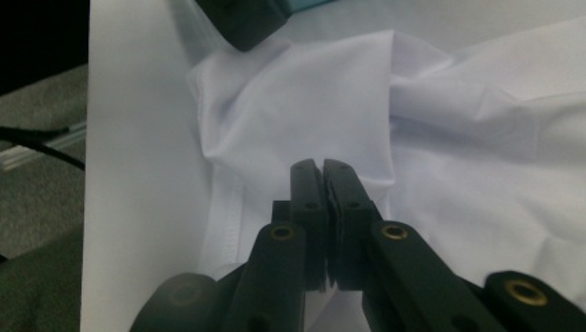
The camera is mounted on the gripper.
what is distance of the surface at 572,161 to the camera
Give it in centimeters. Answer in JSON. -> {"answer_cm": 13.5}
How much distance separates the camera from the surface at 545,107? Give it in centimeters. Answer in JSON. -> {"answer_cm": 12.6}
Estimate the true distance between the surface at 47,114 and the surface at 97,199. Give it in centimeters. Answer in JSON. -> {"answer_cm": 149.2}
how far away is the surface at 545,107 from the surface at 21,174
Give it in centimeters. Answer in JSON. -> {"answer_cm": 150.3}
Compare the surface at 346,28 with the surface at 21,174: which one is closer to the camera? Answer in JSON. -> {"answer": "surface at 346,28"}
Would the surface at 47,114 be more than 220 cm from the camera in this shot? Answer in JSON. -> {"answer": false}
